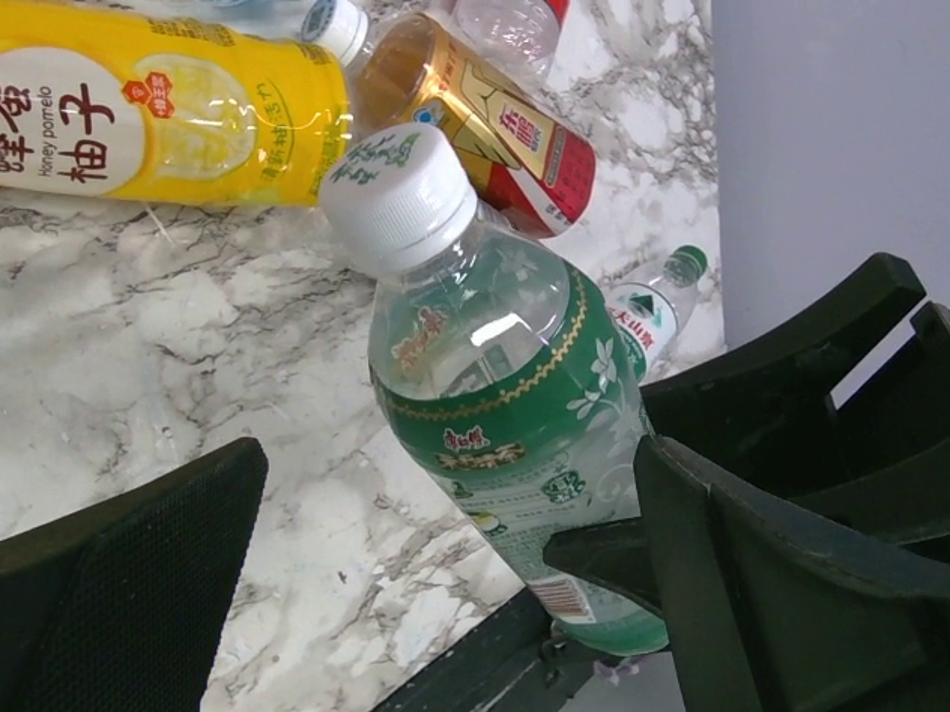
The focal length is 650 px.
Please find the distance between the white-capped bottle at <502, 371> and the gripper's fingertips. I need it in cm. No need to be exact. Just the number.
2
How far must the jaws travel forward to reach the level of the yellow bottle at <36, 96>? I need it in cm. No need to be exact. Just the number.
11
Sideways adjustment for the yellow bottle at <36, 96>? I need it in cm. No need to be exact. Just the number. Positive means right.
-13
